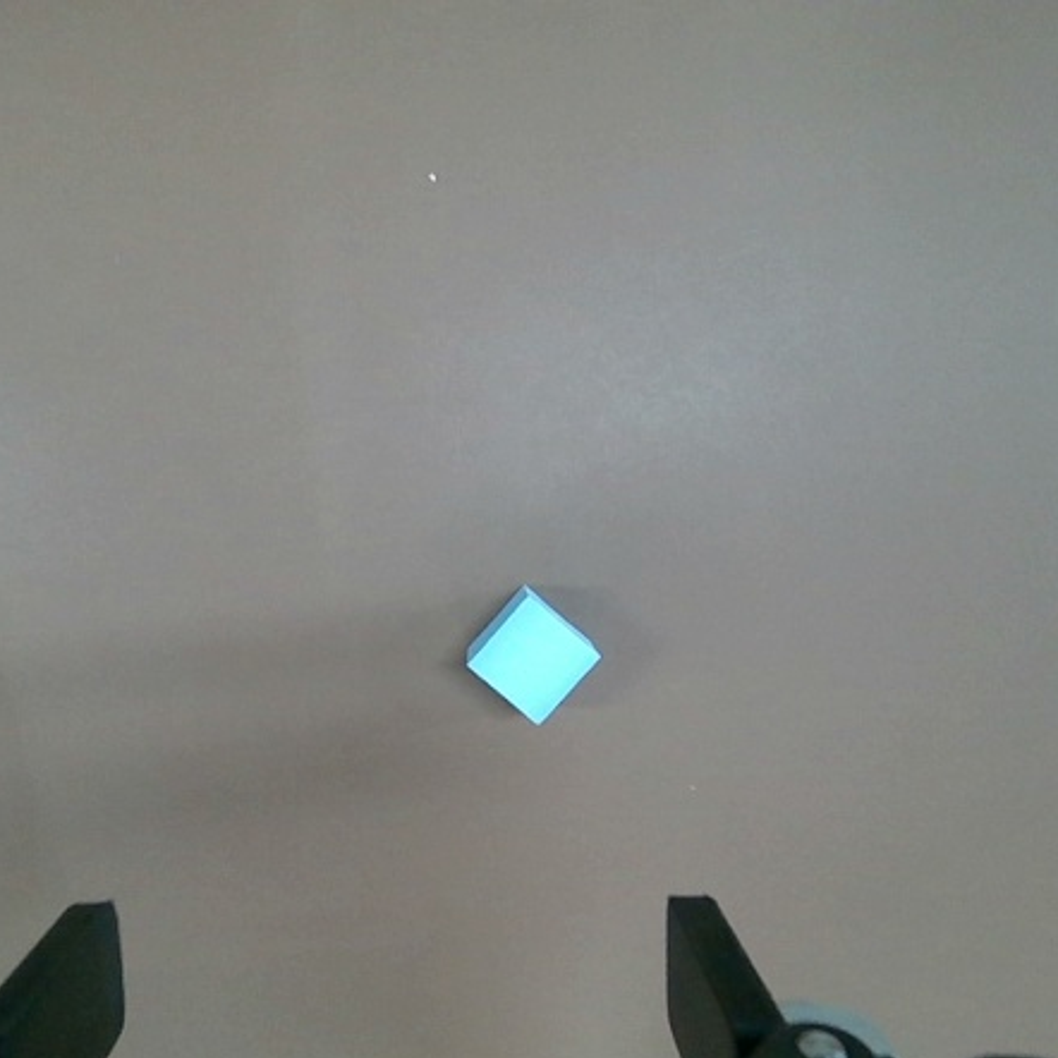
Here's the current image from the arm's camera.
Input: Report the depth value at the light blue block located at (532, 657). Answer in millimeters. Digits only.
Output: 581
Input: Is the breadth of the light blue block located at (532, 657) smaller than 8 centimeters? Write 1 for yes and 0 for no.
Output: 1
